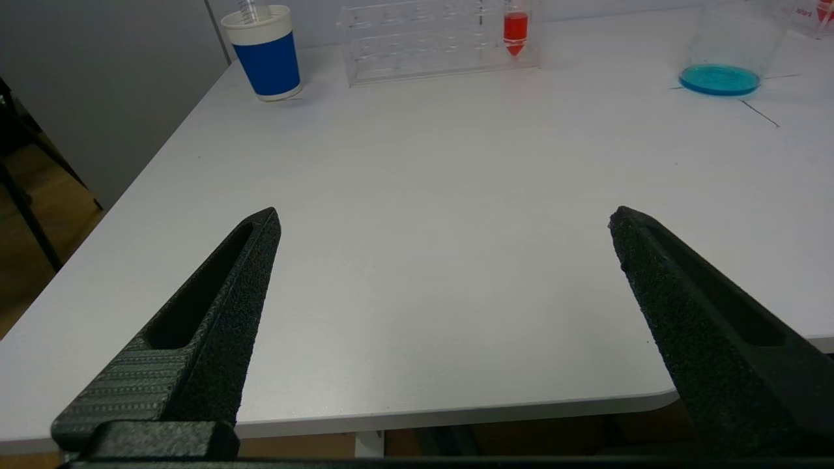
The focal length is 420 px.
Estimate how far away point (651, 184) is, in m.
0.331
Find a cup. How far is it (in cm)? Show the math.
Position in the image: (262, 40)
Edges: (239, 59), (294, 48)
Size in the image = sqrt((294 - 239)**2 + (59 - 48)**2) = 56 px
True size ~ 6.6 cm
Distance = focal length * true size / size in the image = 420 * 6.6 / 56 = 49.5 cm
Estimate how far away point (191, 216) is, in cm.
36.5
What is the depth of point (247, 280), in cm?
9.7
